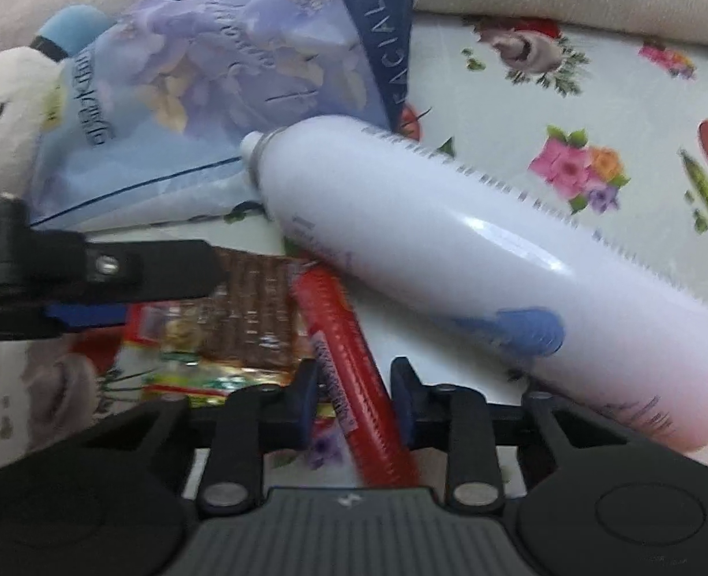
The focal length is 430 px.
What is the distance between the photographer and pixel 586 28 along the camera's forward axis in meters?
0.258

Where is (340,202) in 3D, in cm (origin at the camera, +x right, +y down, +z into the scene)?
(-0.5, -3.1, 15.3)

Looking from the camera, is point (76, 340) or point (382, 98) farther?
point (76, 340)

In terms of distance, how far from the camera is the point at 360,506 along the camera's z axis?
0.056 meters

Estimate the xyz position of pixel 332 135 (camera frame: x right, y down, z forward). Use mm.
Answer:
(-8, -59, 157)

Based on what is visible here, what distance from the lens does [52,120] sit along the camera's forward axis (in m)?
0.183

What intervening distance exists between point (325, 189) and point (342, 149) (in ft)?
0.055

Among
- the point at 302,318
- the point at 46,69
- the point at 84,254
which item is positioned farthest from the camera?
the point at 46,69

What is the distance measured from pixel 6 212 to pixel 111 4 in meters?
0.274

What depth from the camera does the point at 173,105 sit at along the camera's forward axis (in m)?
0.198

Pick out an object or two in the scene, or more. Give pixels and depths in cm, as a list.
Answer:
- red sausage stick [339, 327]: 15.0 cm
- white spray can [489, 269]: 13.5 cm
- blue tissue pack [241, 55]: 16.9 cm
- snack pack [253, 287]: 17.1 cm

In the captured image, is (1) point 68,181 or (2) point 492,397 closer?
(2) point 492,397

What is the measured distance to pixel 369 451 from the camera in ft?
0.403

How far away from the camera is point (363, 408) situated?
5.12 inches

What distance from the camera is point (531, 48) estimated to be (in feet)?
0.816

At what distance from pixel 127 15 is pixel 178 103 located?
6.4cm

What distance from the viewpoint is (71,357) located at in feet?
0.615

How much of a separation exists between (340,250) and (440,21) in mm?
221
